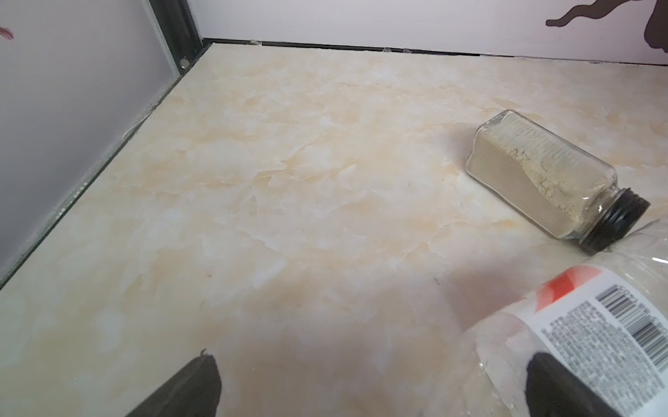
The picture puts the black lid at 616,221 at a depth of 174 mm.
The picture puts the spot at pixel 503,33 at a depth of 374 mm.
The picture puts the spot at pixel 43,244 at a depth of 227 mm.
